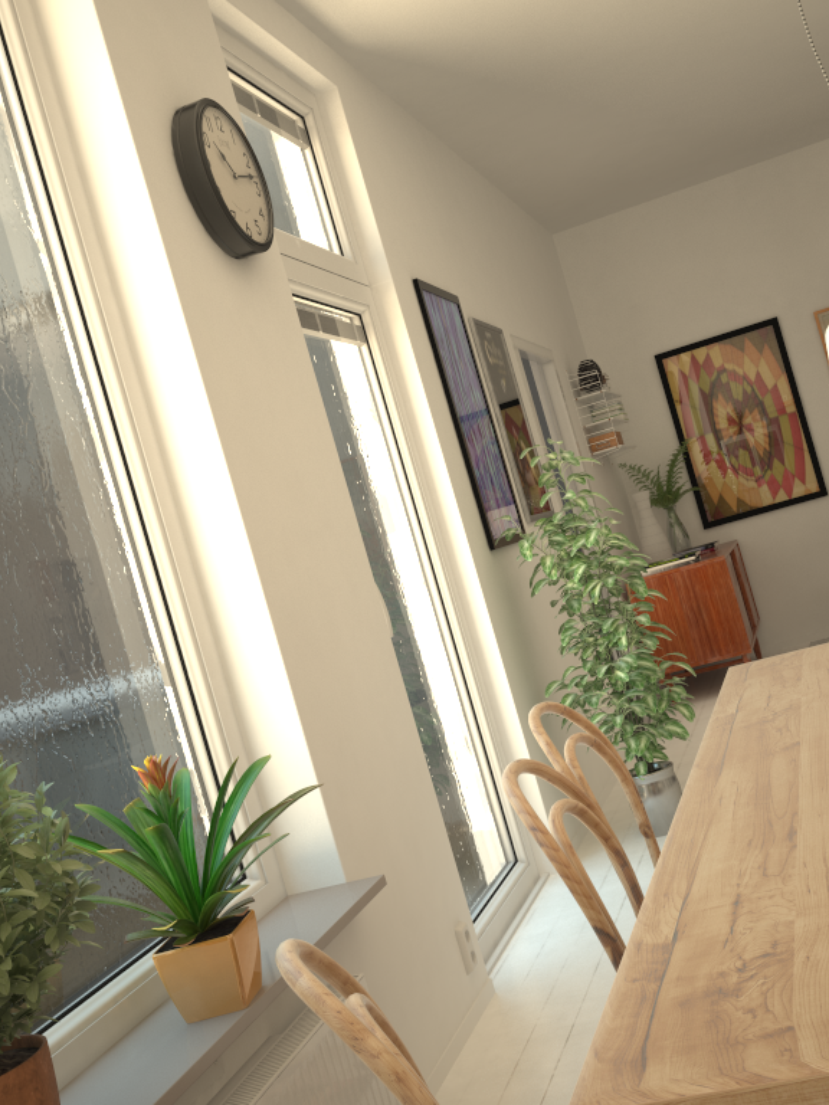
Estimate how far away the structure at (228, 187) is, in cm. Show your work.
Endpoints: (193, 102), (254, 254)
Real span: about 38.6 cm
Span in the image = sqrt((254 - 193)^2 + (254 - 102)^2) = 164 px
Focal length: about 1280 px
Distance = focal length * real span / span in the image = 1280 * 38.6 / 164 = 301.3 cm
